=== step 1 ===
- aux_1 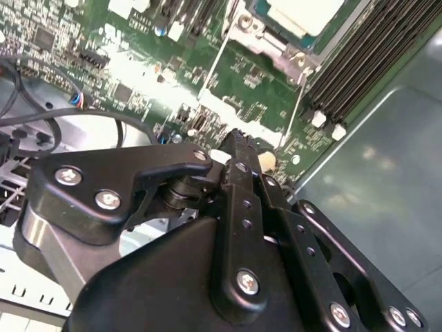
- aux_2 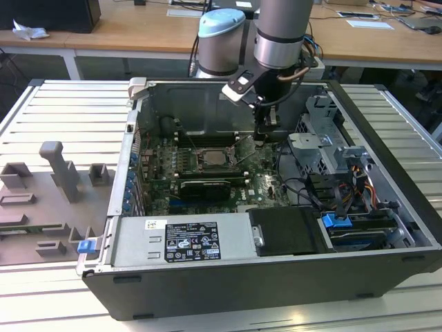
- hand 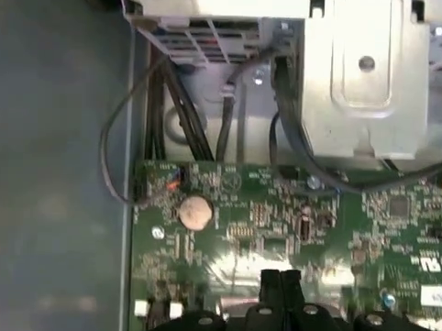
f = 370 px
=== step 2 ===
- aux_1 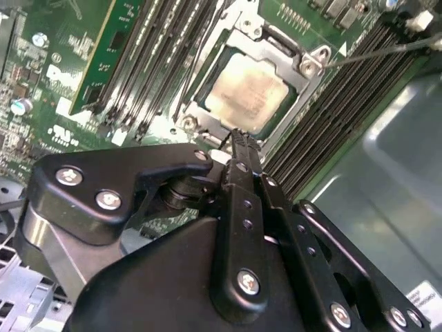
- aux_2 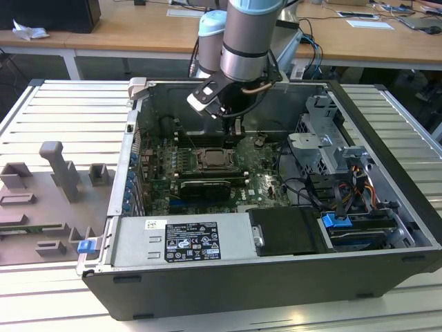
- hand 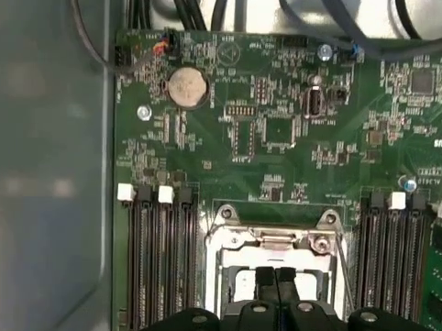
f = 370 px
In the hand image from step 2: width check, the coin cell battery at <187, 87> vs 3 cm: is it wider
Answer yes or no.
no
